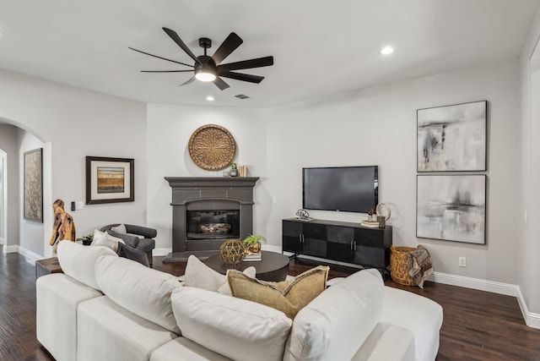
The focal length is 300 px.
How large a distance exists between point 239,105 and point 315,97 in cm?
145

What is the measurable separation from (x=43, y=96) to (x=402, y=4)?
455 cm

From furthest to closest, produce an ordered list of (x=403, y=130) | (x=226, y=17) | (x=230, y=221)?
(x=230, y=221) → (x=403, y=130) → (x=226, y=17)

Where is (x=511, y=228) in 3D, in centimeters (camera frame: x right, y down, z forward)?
(285, 57, 351)

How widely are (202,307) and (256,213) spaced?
441cm

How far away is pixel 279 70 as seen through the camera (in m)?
3.85

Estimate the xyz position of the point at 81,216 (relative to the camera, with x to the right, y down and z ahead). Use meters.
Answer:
(-2.87, 0.55, 4.52)

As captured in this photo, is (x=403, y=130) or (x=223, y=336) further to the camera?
(x=403, y=130)

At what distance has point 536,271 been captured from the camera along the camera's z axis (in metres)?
2.72

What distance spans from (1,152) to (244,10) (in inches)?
241

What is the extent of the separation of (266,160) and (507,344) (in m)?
4.27

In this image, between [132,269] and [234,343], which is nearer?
[234,343]

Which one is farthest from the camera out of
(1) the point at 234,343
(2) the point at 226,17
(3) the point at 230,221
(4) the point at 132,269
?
(3) the point at 230,221

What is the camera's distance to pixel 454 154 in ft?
12.4

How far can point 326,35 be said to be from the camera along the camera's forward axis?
2910 millimetres

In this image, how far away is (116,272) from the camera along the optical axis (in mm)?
1775

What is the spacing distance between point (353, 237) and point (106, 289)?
3274mm

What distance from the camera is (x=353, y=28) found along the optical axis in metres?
2.77

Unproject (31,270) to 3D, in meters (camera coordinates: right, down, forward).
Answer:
(-3.63, 1.37, 4.52)

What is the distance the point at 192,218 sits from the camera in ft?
18.3

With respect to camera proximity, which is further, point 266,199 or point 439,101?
point 266,199

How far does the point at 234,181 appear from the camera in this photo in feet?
18.1

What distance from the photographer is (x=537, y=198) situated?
2.74m
